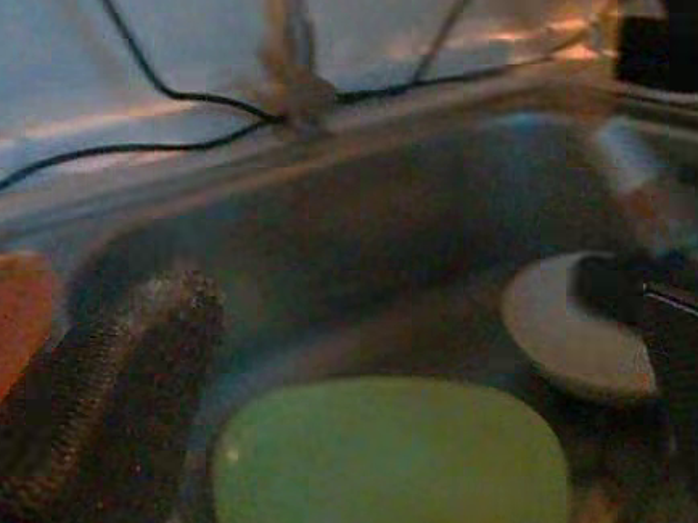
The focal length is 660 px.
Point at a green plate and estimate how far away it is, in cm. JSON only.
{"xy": [394, 494], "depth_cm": 42.5}
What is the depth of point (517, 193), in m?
0.599
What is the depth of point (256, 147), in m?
0.527
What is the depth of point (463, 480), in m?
0.434
